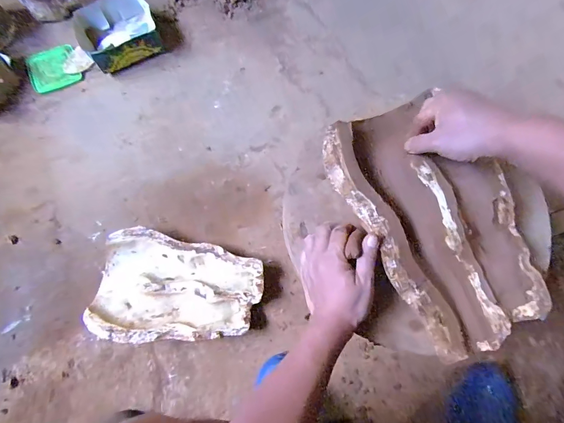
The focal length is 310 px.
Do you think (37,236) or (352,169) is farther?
(37,236)

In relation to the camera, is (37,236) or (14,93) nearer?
(37,236)

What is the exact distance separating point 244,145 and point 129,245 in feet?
1.201

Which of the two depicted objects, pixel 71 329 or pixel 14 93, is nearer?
pixel 71 329

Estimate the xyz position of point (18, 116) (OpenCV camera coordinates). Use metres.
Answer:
(-0.714, -0.257, 0.849)

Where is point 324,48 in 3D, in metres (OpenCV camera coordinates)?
(0.118, -0.458, 0.881)

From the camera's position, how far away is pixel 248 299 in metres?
0.659

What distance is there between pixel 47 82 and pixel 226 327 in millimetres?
815

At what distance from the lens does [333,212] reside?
1.594ft

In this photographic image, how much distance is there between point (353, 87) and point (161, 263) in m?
0.680

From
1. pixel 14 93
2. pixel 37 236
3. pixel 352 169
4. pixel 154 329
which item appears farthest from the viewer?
pixel 14 93

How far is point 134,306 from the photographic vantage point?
672 millimetres

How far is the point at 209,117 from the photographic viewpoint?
836 mm

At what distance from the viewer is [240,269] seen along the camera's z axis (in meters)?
0.680

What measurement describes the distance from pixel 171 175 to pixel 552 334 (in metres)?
0.835

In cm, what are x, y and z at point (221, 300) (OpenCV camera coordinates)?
(-12.7, 18.8, 66.0)

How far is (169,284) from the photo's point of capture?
676mm

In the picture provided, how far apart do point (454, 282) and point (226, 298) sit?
1.418ft

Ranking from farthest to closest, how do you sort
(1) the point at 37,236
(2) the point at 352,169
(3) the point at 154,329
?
(1) the point at 37,236 > (3) the point at 154,329 > (2) the point at 352,169

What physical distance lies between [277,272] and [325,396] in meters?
0.272

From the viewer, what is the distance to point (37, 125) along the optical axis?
85.6 cm

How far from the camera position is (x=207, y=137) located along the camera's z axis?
0.821 meters

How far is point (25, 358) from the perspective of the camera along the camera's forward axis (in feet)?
2.161
